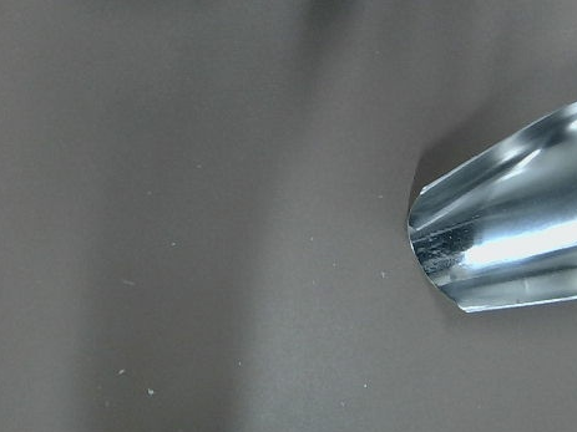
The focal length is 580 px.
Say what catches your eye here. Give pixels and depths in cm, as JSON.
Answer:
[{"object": "metal scoop", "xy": [571, 203], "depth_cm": 28.1}]

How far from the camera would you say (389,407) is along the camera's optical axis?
32.2 cm

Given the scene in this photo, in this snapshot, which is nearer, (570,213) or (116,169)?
(570,213)

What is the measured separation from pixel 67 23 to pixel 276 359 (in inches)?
8.28

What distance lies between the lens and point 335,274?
1.033 ft

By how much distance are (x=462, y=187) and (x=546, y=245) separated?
5.2cm

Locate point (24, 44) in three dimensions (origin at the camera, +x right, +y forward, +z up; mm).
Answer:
(-138, 309, 90)

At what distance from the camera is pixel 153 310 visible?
1.060 feet

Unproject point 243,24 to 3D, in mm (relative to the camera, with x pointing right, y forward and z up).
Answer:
(-24, 301, 101)

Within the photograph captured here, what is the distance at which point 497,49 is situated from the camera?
294 mm

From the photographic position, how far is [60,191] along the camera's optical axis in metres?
0.317

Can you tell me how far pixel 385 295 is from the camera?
1.032 feet

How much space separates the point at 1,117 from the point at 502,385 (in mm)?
307

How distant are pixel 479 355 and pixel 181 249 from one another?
6.83 inches

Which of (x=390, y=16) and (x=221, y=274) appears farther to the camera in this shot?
(x=221, y=274)

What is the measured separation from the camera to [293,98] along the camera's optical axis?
0.998ft

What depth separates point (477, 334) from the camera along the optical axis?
0.314 m
